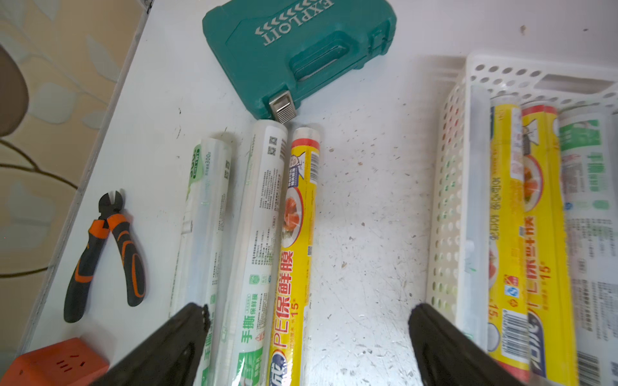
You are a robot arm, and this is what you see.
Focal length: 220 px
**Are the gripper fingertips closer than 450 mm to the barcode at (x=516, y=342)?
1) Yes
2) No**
1) Yes

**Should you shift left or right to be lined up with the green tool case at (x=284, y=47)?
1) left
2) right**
1) left

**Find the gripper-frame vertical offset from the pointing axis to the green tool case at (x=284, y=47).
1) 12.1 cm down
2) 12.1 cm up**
2) 12.1 cm up

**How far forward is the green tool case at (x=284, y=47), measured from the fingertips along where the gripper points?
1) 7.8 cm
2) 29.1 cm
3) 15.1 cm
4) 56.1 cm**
2) 29.1 cm

